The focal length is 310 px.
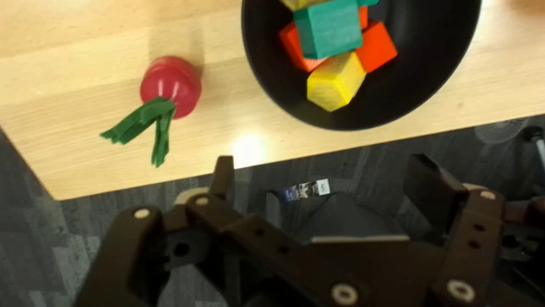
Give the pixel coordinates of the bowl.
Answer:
(430,55)

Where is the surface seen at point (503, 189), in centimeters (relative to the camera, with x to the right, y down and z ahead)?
(112.2, 16.9, 153.0)

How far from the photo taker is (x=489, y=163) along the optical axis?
145.2 cm

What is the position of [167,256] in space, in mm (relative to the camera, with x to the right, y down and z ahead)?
(-36, 34, 106)

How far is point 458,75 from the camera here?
0.31 meters

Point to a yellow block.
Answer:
(335, 81)

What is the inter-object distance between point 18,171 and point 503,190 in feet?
7.57

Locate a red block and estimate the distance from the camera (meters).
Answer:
[377,45], 0.263 meters

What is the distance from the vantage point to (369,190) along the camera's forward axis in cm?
152.1

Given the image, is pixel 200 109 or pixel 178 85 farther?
pixel 200 109

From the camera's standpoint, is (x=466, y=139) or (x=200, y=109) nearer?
(x=200, y=109)

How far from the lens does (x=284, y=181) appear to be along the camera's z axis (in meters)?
1.48

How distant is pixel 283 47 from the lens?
0.28 m

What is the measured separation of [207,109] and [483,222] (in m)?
0.28

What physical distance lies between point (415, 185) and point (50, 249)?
2094mm

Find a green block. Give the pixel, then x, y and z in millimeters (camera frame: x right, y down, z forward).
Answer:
(334, 30), at (44, -90, 227)

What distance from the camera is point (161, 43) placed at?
29.2 centimetres

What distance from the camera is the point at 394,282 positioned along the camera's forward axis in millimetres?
78

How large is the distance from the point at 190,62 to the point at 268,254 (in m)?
0.26

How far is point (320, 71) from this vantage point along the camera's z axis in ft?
0.86
